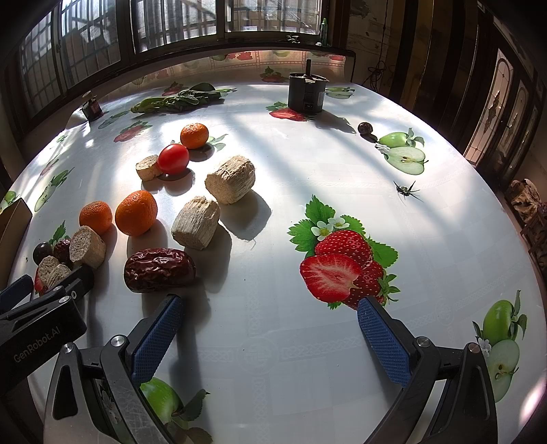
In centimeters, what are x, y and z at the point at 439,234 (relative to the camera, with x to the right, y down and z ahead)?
(15.3, -0.2, 14.4)

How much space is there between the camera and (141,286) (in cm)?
9.8

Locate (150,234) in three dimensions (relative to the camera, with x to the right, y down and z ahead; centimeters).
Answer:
(-9.1, -0.1, 14.1)

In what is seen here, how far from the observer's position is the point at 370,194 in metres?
0.170

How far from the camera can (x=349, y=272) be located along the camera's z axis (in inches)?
4.92

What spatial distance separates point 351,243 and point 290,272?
0.049m

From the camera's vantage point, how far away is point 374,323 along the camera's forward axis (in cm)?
8.7

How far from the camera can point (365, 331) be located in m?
0.097

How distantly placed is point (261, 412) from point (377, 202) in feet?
0.580

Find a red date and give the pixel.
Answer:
[158,269]

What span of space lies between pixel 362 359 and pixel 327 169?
0.533 ft

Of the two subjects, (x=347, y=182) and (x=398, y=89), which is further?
(x=398, y=89)

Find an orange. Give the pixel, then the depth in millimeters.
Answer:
[135, 212], 122 millimeters

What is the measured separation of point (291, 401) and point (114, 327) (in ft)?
0.377

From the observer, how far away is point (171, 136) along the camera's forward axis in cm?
23.5

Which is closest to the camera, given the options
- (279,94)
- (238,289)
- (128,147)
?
(238,289)

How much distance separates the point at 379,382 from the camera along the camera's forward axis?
83 mm

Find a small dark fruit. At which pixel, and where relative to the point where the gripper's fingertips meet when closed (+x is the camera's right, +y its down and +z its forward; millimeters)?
[365, 128], offset (127, -182, 106)

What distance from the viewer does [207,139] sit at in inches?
8.33

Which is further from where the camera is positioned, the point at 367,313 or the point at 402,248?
the point at 402,248
